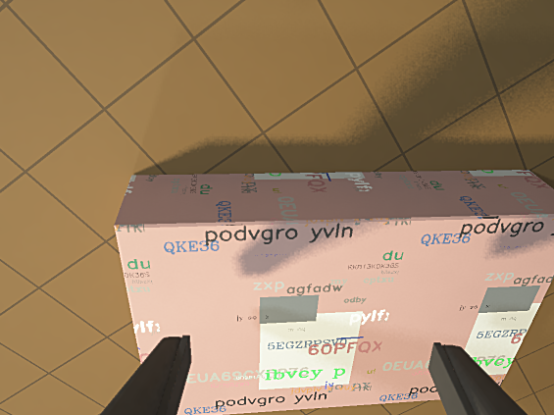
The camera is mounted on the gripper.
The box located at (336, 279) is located 35 millimeters from the end effector's fingertips.
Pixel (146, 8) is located 116 millimeters from the end effector's fingertips.
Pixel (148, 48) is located 109 millimeters from the end effector's fingertips.
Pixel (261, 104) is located 86 millimeters from the end effector's fingertips.
